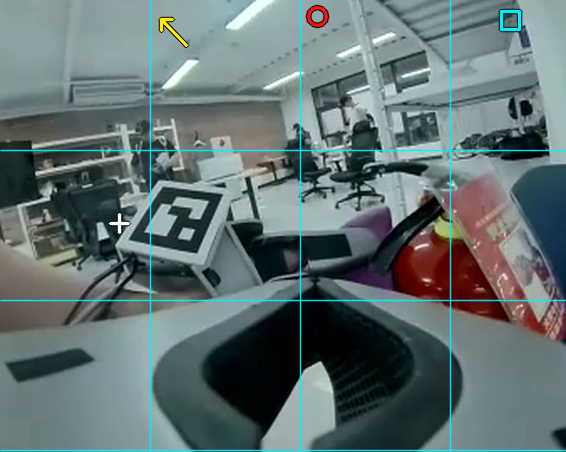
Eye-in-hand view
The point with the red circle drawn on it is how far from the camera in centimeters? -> 289
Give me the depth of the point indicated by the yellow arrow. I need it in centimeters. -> 237
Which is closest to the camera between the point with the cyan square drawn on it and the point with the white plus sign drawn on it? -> point with the cyan square drawn on it
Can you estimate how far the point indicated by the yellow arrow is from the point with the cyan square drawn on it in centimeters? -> 360
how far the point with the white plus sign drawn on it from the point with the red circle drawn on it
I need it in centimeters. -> 376
